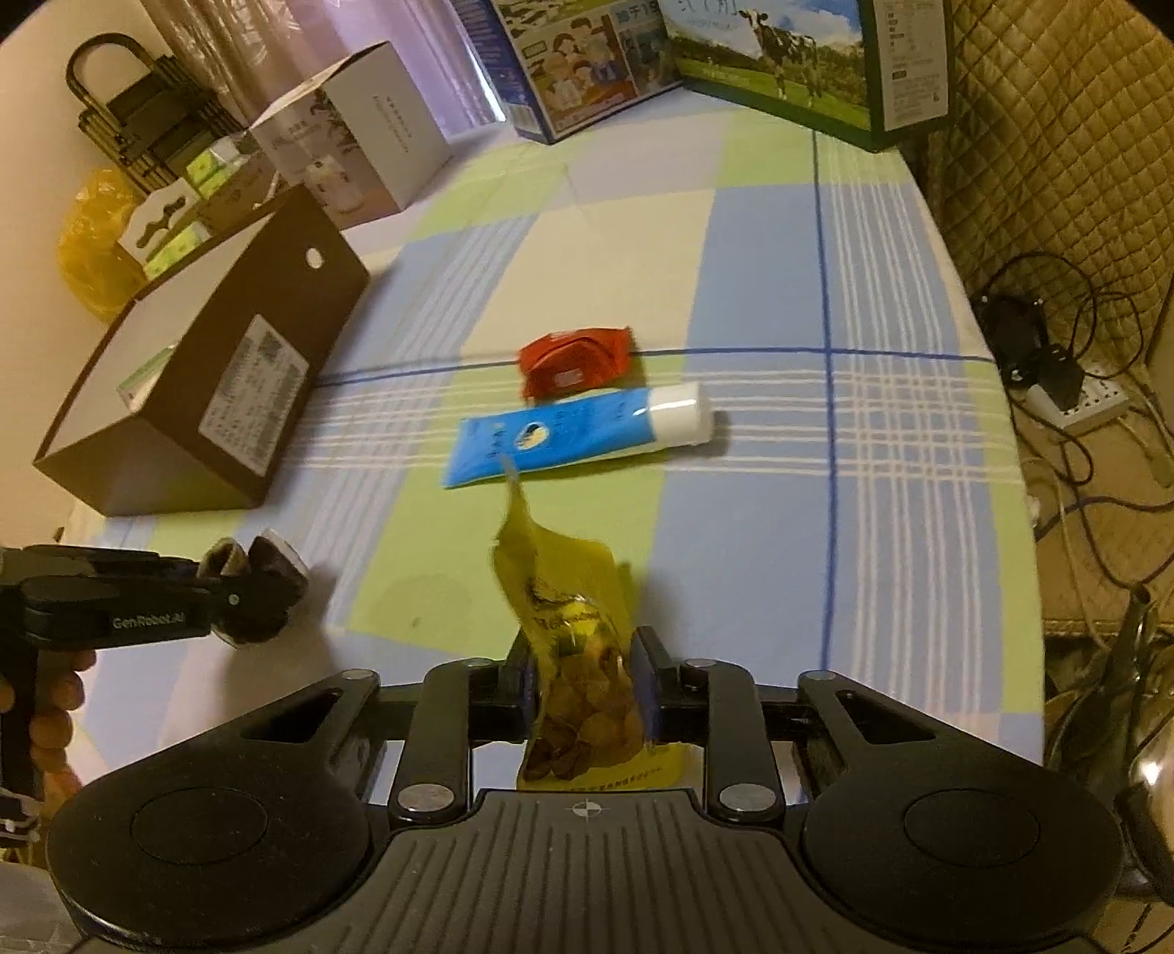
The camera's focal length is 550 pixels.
[INFO] nearest to cam (the white cap|the white box @ (352, 139)): the white cap
[INFO] nearest to cam (the yellow snack pouch|the red packet): the yellow snack pouch
[INFO] the open brown cardboard box @ (221, 381) z-depth: 292 mm
[INFO] the white cap width estimate: 27 mm
[INFO] distance the red packet @ (577, 359) to the open brown cardboard box @ (221, 381): 232 mm
